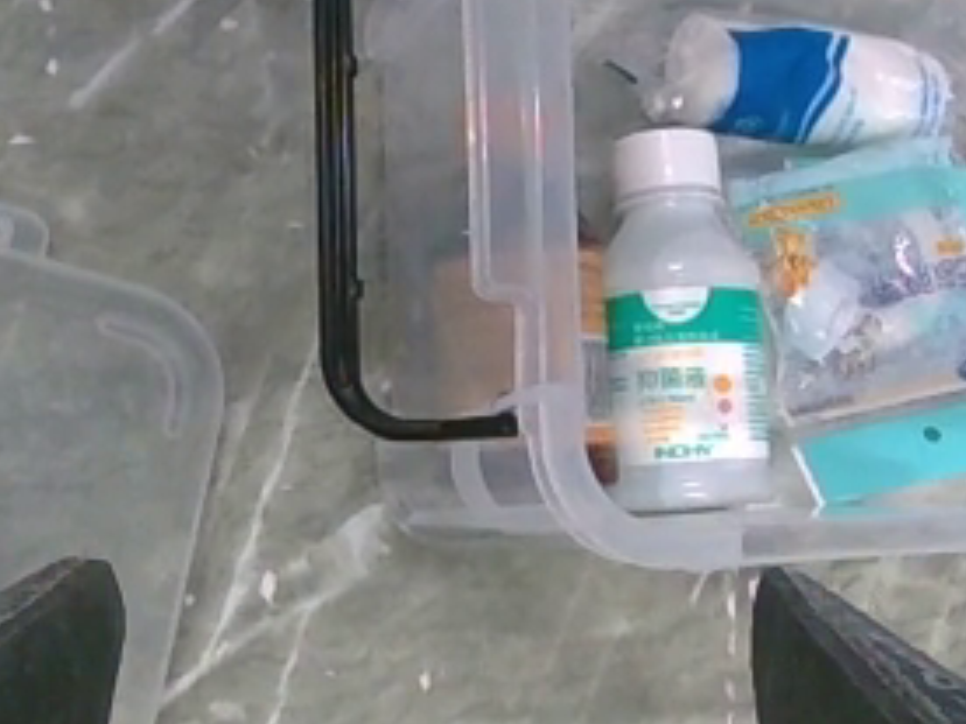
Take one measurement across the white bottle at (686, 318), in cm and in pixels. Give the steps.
Physical span ≈ 3.9 cm
Edges: (611, 321), (762, 316)
Span in pixels = √((762 − 611)² + (321 − 316)²) = 151 px
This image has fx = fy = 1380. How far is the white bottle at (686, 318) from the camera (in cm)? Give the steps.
Distance = focal length × physical span / span in pixels = 1380 × 3.9 / 151 = 35.6 cm
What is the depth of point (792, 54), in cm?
37.9
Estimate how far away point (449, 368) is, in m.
0.371
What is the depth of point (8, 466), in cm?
32.7
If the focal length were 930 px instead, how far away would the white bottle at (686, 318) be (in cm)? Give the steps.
Distance = focal length × physical span / span in pixels = 930 × 3.9 / 151 = 24.0 cm
